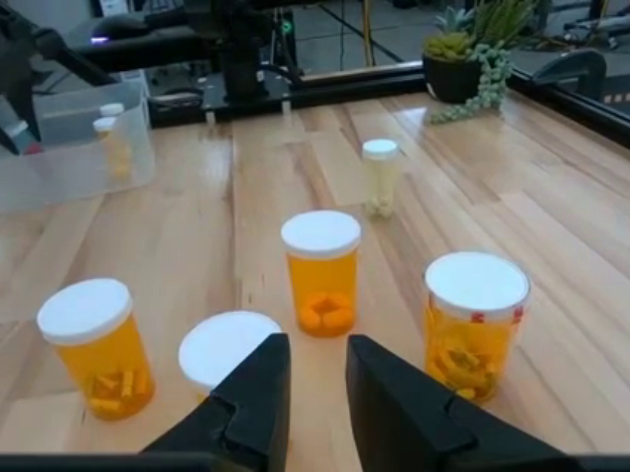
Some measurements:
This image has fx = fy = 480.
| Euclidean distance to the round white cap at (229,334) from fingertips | 10.1 cm. |
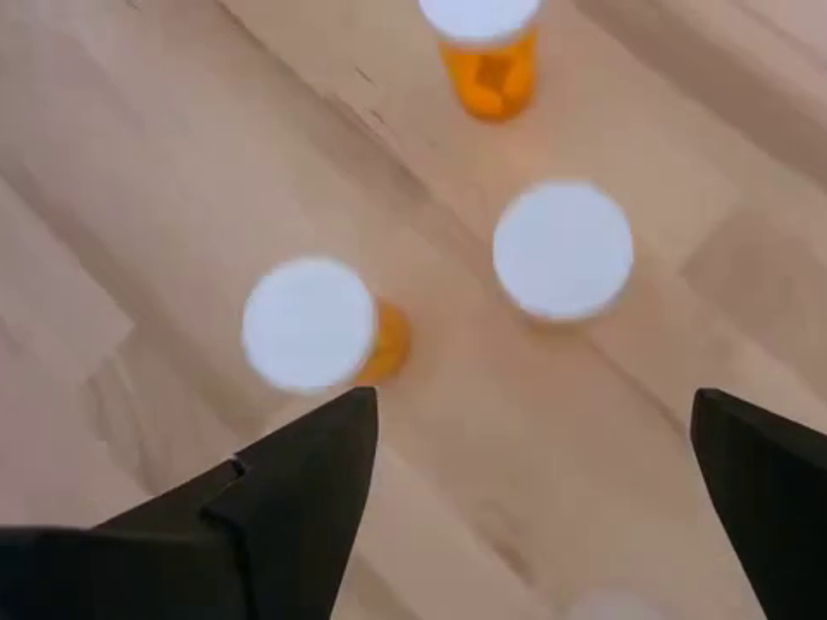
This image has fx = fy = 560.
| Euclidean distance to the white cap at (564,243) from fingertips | 8.2 cm. |
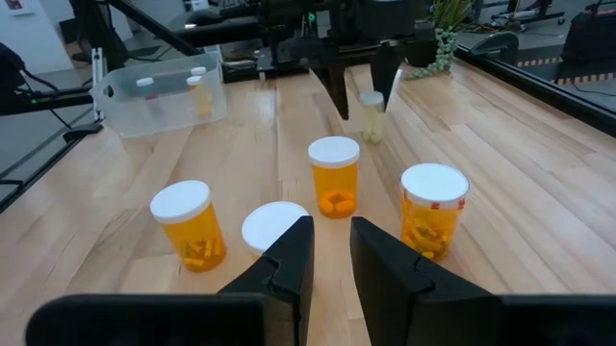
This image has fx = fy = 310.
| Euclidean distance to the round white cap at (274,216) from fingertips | 10.1 cm. |
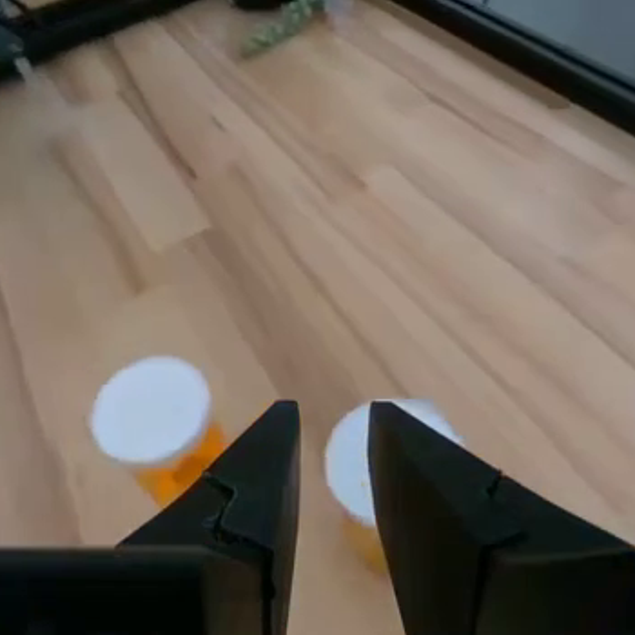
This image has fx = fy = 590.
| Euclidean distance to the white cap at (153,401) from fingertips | 12.4 cm. |
